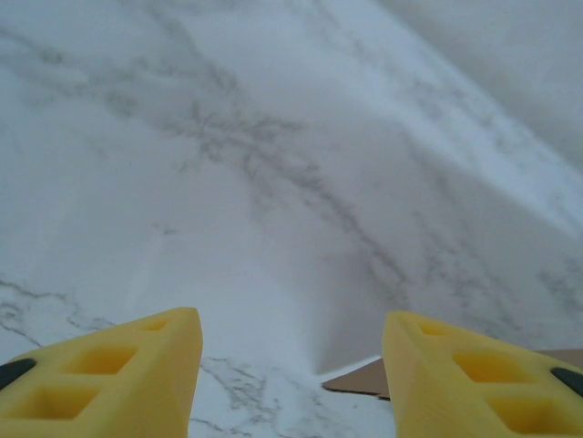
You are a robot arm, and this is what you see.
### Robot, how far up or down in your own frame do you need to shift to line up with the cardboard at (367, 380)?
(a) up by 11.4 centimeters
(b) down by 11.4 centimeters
(b) down by 11.4 centimeters

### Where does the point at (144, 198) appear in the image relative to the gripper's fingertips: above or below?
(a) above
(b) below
(a) above

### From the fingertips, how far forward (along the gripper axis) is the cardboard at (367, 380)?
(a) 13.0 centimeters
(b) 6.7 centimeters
(b) 6.7 centimeters

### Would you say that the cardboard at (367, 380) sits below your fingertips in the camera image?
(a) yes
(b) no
(a) yes

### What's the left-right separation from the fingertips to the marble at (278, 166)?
left by 1.1 centimeters

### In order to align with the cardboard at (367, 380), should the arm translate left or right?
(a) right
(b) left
(a) right

